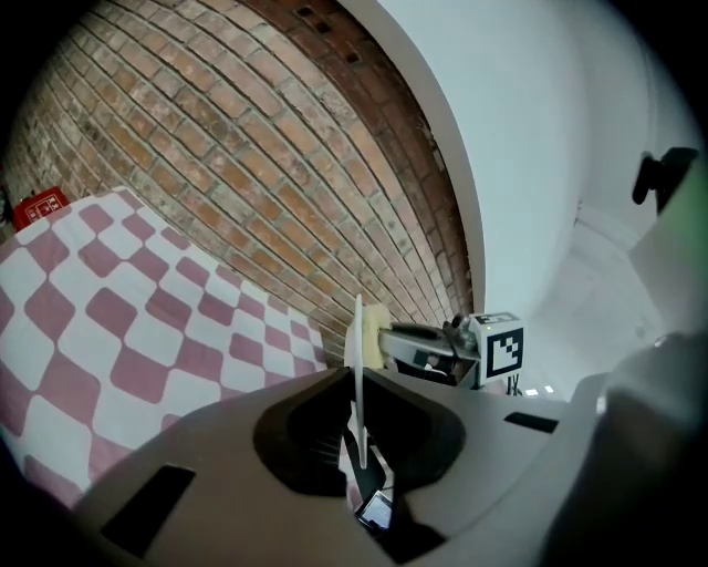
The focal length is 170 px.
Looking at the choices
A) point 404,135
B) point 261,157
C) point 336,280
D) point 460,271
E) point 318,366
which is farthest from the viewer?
point 460,271

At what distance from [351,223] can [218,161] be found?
38.1 centimetres

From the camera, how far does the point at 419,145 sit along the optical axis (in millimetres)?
378

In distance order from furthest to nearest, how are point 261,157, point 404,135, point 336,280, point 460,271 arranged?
point 460,271, point 336,280, point 404,135, point 261,157

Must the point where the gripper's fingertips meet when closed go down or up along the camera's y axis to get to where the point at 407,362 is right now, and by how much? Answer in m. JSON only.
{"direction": "down", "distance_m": 0.043}

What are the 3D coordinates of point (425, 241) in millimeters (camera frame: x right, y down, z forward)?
(277, -154, 583)

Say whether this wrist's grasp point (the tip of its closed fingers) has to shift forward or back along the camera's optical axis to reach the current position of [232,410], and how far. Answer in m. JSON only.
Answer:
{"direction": "back", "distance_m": 0.061}

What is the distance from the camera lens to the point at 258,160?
1.012ft

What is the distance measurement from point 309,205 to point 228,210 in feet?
0.690

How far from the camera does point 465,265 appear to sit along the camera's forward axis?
2.398ft

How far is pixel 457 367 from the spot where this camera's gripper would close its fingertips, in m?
0.131

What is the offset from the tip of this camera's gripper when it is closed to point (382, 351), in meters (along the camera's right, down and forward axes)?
(0.032, 0.035, 0.095)

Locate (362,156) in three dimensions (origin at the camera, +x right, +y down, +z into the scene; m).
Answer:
(0.029, -0.326, 0.370)

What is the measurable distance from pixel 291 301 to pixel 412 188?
54.1 cm

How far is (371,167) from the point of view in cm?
39.3

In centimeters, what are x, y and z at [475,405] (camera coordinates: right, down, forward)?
(4.7, 4.7, 4.7)

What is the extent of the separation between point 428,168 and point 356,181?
234mm

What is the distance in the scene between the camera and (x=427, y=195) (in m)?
0.476

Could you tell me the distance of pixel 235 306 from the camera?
0.372m

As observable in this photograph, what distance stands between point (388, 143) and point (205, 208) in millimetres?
504

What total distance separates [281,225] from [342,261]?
216 millimetres

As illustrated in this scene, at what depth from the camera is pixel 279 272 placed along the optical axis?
0.492 meters

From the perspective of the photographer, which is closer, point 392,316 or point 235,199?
point 235,199

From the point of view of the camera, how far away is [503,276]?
66.3cm

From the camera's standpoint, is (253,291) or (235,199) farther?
(253,291)

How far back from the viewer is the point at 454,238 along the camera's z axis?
0.612 metres

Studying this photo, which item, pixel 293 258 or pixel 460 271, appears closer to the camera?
pixel 293 258
